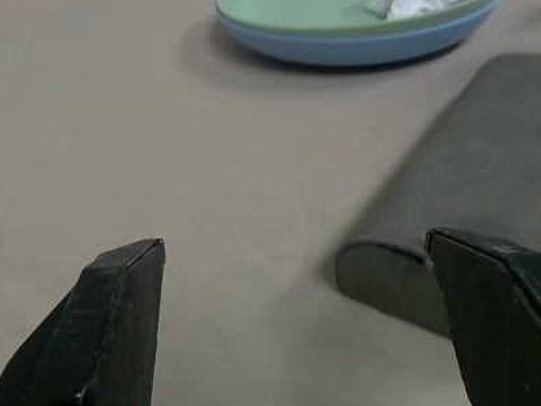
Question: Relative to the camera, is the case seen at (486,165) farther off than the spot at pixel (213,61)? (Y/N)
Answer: N

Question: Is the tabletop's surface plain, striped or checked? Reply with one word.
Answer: Plain

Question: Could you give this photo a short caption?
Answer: Gripper near a dark case and stacked plates

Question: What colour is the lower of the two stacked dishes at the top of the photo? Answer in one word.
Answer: Blue

